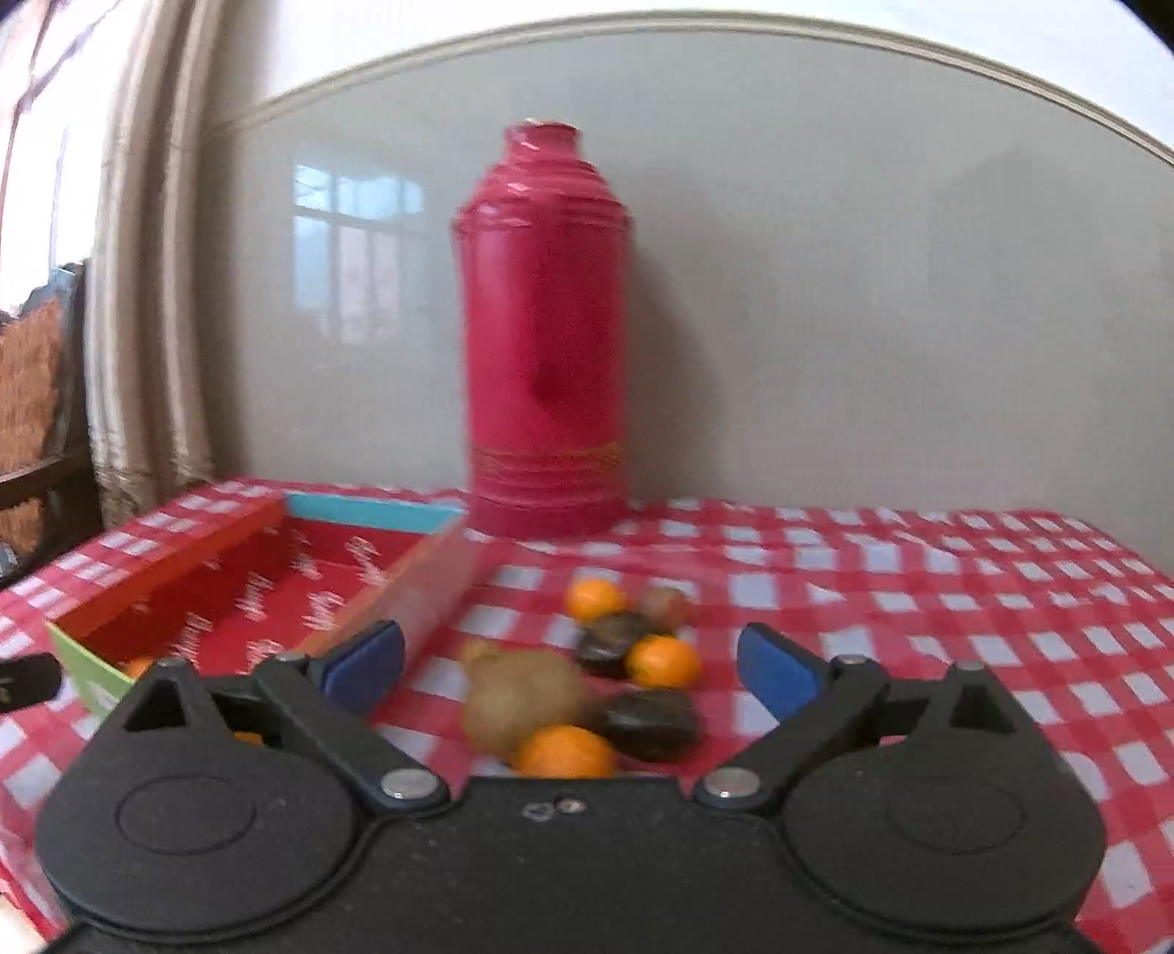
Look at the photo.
Horizontally in the image, the tall red thermos flask is, relative to the red-and-white cloth near (899,577), to the left.
The answer for where the tall red thermos flask is vertically in the image relative to the red-and-white cloth near (899,577) is up.
